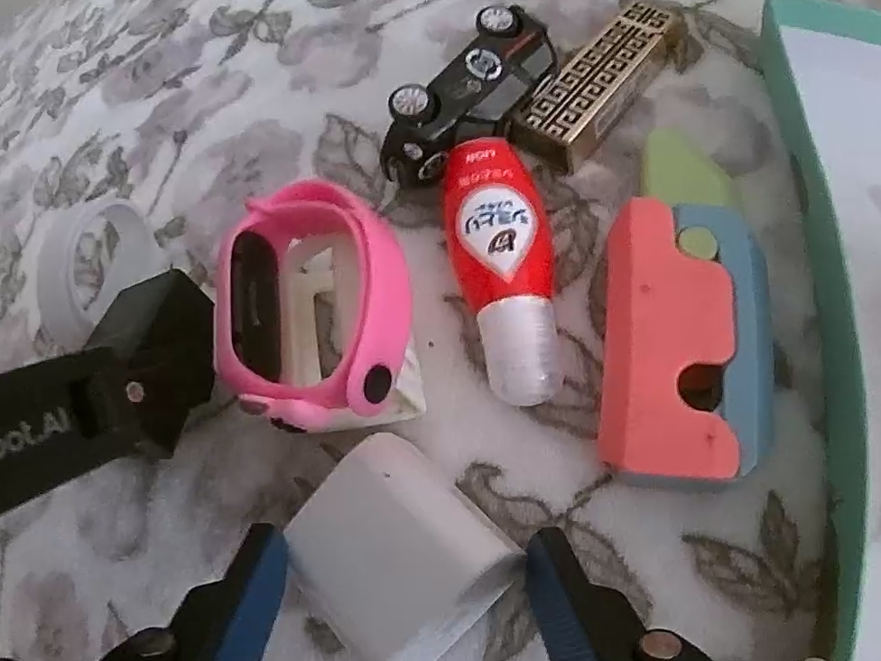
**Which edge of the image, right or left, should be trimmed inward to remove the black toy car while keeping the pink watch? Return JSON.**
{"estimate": "right"}

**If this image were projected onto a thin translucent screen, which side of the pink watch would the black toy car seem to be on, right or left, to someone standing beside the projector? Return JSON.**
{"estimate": "right"}

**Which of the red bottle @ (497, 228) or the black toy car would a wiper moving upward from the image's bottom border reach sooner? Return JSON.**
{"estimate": "the red bottle"}

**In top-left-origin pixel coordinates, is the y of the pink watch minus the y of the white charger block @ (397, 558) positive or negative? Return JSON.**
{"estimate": "negative"}

